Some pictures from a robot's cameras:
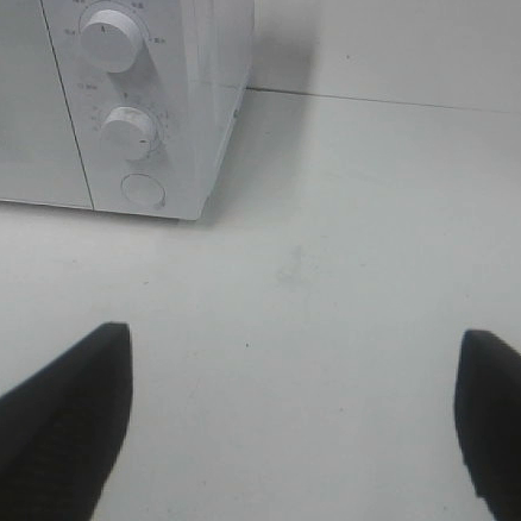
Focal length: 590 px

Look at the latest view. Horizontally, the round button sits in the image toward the left.
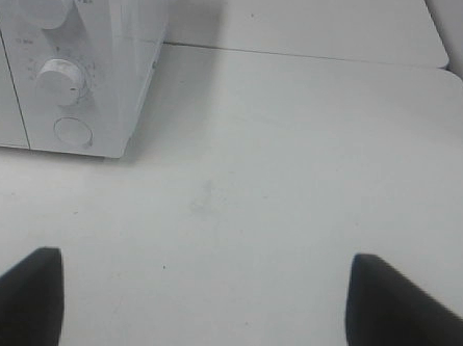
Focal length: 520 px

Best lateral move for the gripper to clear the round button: right.
